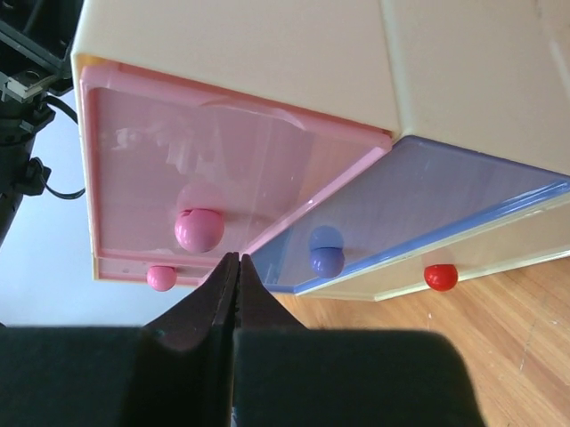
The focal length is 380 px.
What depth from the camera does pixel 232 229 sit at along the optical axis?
17.2cm

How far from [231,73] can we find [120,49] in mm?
24

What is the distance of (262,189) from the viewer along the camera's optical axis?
0.134 m

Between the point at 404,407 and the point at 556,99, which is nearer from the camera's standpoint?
the point at 404,407

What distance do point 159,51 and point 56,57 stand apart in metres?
0.133

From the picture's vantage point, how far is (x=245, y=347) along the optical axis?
3.2cm

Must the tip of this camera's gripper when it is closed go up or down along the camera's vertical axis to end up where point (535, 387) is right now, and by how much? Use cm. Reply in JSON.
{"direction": "down", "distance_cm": 7.8}

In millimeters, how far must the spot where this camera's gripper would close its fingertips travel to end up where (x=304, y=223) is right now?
37

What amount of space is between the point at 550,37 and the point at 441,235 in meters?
0.087

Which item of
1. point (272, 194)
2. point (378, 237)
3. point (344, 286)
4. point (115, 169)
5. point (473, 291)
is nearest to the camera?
point (115, 169)

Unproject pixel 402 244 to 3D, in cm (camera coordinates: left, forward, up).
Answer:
(-6.1, 20.6, -1.6)

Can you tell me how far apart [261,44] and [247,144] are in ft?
0.087

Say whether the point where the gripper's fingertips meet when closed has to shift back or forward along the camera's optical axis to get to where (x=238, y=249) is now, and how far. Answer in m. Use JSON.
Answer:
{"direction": "forward", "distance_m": 0.052}

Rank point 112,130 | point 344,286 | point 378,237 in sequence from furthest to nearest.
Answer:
point 344,286 > point 378,237 > point 112,130

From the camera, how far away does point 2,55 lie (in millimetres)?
174

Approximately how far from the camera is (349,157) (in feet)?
0.371

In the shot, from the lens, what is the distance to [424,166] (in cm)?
12.2

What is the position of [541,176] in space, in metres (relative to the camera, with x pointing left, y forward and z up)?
(-0.080, 0.126, 0.012)

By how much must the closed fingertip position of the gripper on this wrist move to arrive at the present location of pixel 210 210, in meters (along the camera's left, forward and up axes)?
(0.012, 0.005, 0.020)

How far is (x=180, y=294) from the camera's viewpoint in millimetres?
848

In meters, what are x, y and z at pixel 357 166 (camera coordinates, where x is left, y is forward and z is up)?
(-0.022, 0.117, 0.014)

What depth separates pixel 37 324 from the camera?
79.8 centimetres

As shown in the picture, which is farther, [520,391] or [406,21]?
[520,391]

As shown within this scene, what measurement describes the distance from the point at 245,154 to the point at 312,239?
9.1 cm

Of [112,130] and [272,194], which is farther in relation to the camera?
[272,194]

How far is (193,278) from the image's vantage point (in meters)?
0.251

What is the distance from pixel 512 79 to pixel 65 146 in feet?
2.216
